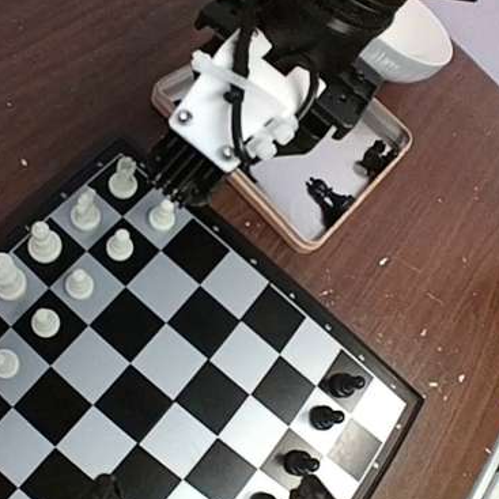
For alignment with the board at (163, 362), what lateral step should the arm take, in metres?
0.024m to the left
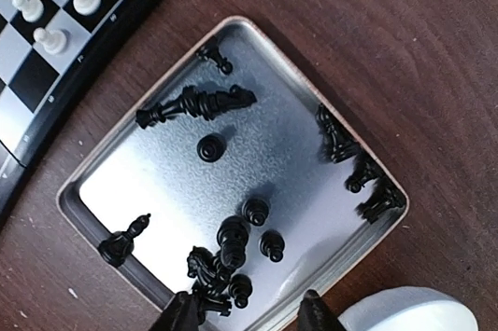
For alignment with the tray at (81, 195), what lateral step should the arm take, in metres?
0.107m to the left
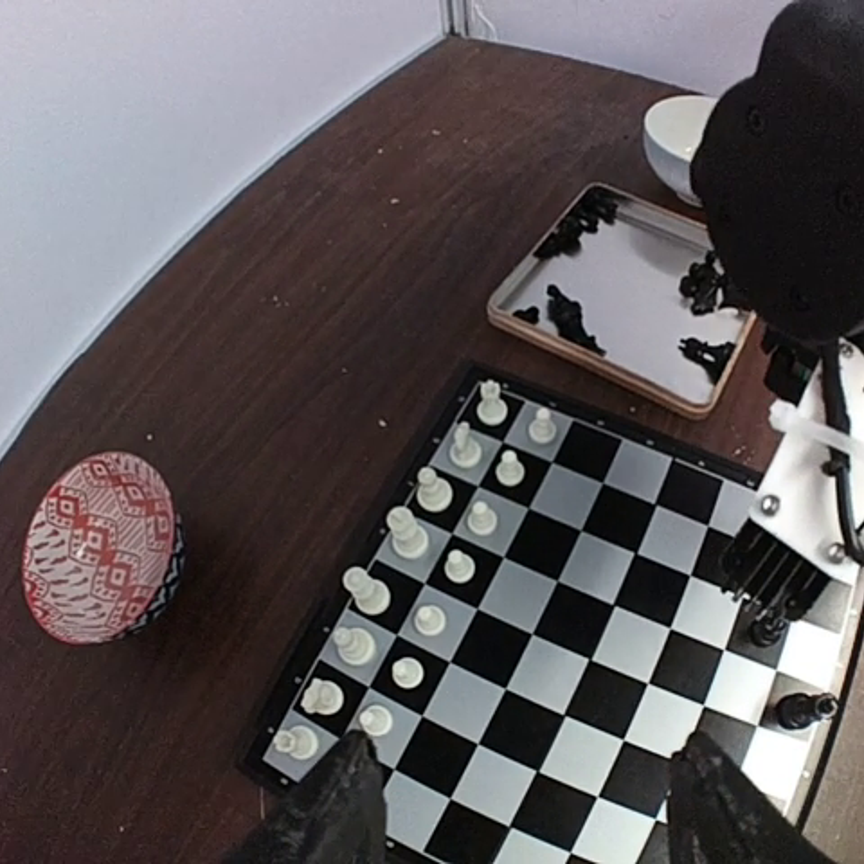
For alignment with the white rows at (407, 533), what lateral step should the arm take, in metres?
0.059m to the left
